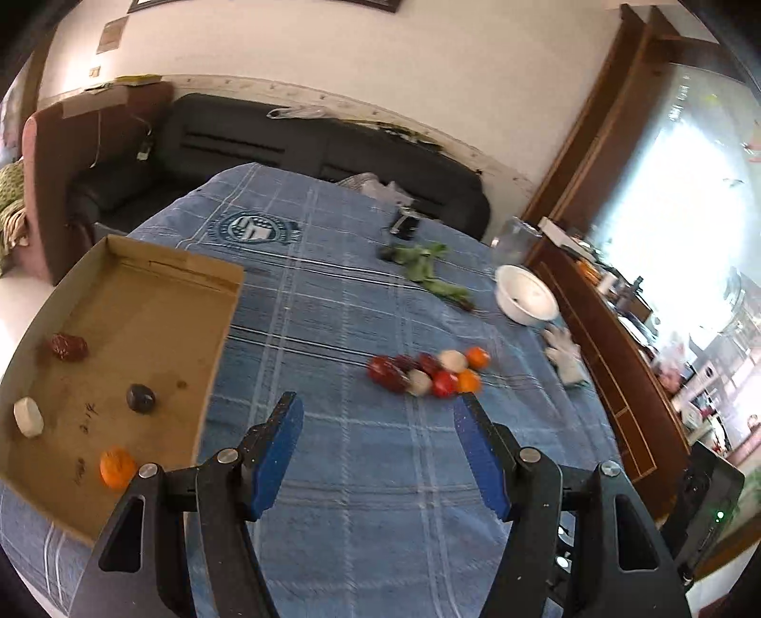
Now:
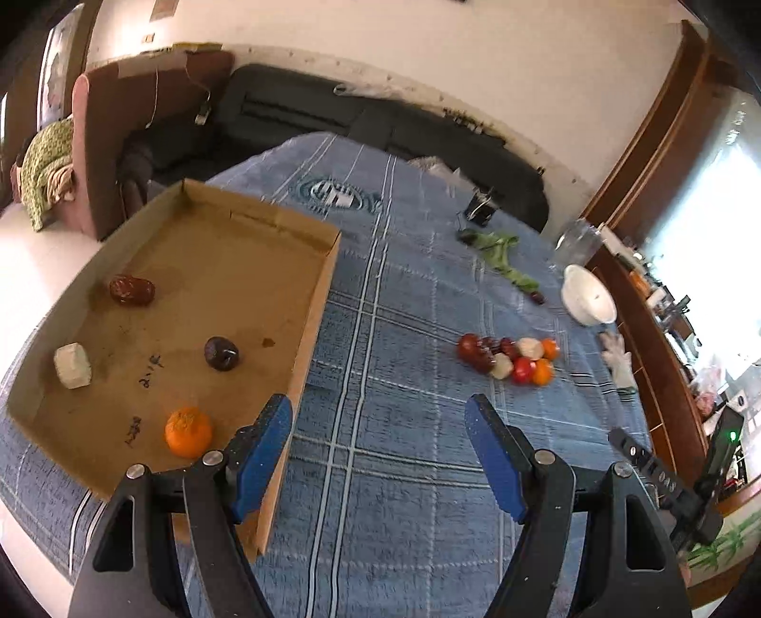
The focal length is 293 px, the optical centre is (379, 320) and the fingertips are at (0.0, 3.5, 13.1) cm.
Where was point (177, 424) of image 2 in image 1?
[107, 463]
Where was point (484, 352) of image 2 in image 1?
[395, 372]
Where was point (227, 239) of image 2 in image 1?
[146, 290]
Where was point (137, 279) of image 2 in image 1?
[72, 336]
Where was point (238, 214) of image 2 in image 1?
[157, 263]
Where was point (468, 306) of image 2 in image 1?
[384, 325]
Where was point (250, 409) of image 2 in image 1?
[167, 445]
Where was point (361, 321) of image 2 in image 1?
[268, 355]
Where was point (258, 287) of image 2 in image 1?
[173, 333]
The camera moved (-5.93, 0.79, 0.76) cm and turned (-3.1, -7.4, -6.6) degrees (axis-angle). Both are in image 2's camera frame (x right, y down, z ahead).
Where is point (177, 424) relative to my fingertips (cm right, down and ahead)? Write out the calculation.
Same point in image 1: (107, 463)
Lens distortion: too large to triangulate
Depth by eye ≈ 13.3 cm
Right of the camera ≈ -11.8 cm
Down from the camera ≈ 6.1 cm
Offset = (right, down, depth) − fingertips = (-11.8, 6.1, 13.3) − (0.0, 3.5, 13.1) = (-11.8, 2.6, 0.2) cm
Between the fingers? no
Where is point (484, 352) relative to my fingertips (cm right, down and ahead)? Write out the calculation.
Same point in image 1: (395, 372)
Lens distortion: too large to triangulate
Depth by eye ≈ 28.7 cm
Right of the camera ≈ 10.9 cm
Down from the camera ≈ 3.3 cm
Offset = (right, down, depth) − fingertips = (10.9, 3.3, 28.7) − (0.0, 3.5, 13.1) = (10.9, -0.2, 15.6) cm
Between the fingers? no
